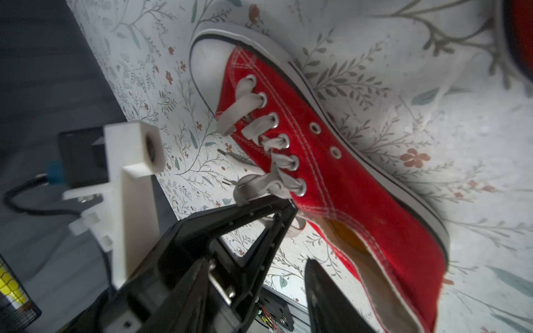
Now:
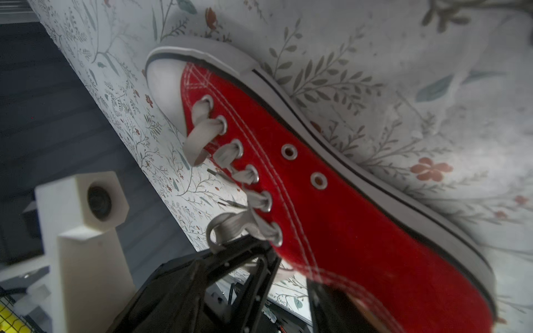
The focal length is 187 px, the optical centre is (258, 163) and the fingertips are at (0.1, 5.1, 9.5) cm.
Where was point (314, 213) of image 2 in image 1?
[331, 176]
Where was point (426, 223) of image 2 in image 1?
[408, 198]
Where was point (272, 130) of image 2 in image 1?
[304, 109]
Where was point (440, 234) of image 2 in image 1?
[416, 204]
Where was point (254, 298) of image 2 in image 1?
[269, 245]
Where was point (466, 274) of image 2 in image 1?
[432, 233]
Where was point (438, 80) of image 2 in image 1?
[429, 90]
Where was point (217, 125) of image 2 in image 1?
[258, 99]
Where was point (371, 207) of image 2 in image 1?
[371, 177]
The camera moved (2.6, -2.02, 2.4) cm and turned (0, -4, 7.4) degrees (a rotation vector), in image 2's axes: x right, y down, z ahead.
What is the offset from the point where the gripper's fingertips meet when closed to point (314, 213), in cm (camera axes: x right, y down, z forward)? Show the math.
Same point in image 1: (331, 176)
Lens distortion: small
Without the rotation = (331, 176) rotated by (0, 4, -7.4) degrees = (348, 166)
Parallax in y = 166 − 213 = -47 px
Pixels from centre = 166 − 163 = 3 px
Depth = (focal length × move down − pixels from centre × move ahead) / parallax = (187 × (-2.02) − 3 × 2.4) / (-47) = (-377.74 − 7.2) / (-47) = -384.94 / (-47) = 8.2 cm
Right of the camera = (x − centre x) × depth / focal length = (314 − 258) × 8.2 / 187 = 2.5 cm
Down from the camera = (y − centre y) × depth / focal length = (213 − 163) × 8.2 / 187 = 2.2 cm
Offset = (right, down, depth) − fingertips = (2.5, 2.2, 8.2) − (0.1, 5.1, 9.5) = (2.4, -2.9, -1.3) cm
If I closed now, would that point be between the fingertips? no
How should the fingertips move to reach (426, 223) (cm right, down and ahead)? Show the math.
Same point in image 1: (408, 198)
Lens distortion: small
Without the rotation = (408, 198) rotated by (0, 4, -7.4) degrees = (434, 178)
Parallax in y = 178 − 223 = -45 px
Pixels from centre = 178 − 163 = 15 px
Depth = (focal length × move down − pixels from centre × move ahead) / parallax = (187 × (-2.02) − 15 × 2.4) / (-45) = (-377.74 − 36) / (-45) = -413.74 / (-45) = 9.2 cm
Right of the camera ≈ 8.3 cm
Down from the camera ≈ 2.8 cm
Offset = (right, down, depth) − fingertips = (8.3, 2.8, 9.2) − (0.1, 5.1, 9.5) = (8.2, -2.3, -0.3) cm
If I closed now, would that point be between the fingertips? no
